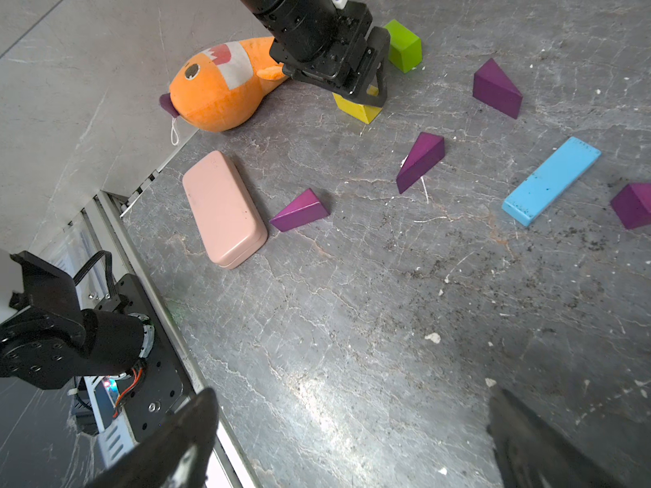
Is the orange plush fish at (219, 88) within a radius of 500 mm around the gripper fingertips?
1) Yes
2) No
1)
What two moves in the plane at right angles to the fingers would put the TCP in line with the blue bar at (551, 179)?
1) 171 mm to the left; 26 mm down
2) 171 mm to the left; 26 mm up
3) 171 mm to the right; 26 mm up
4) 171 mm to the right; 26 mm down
3)
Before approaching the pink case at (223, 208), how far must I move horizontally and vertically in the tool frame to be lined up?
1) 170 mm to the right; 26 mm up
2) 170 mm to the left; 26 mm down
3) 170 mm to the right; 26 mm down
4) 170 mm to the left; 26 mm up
2)
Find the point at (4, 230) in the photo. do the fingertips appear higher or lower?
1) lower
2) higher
1)
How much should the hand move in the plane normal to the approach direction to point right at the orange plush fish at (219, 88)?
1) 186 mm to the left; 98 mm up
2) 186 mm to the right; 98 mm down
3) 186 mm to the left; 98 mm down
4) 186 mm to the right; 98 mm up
1)
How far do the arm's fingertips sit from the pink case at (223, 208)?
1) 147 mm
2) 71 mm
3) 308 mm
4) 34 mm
3)
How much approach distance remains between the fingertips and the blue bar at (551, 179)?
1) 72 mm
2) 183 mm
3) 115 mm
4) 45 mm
2)
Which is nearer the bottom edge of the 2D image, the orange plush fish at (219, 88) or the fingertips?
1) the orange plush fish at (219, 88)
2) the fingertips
2)
